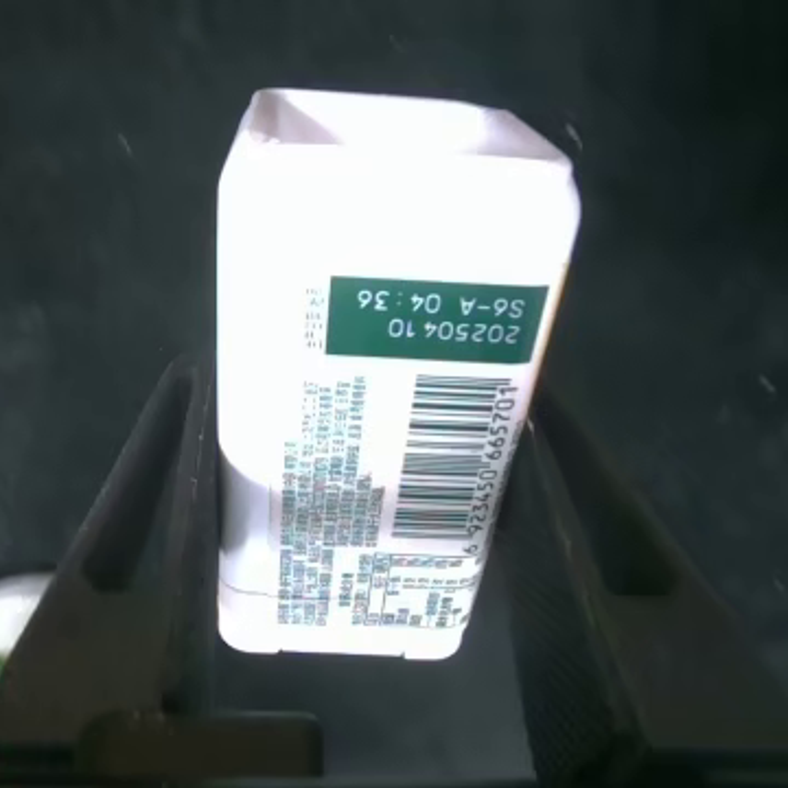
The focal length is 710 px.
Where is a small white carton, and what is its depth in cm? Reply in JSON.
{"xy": [381, 329], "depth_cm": 9.3}
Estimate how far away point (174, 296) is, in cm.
13.2
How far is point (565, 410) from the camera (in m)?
0.114
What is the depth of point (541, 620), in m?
0.098
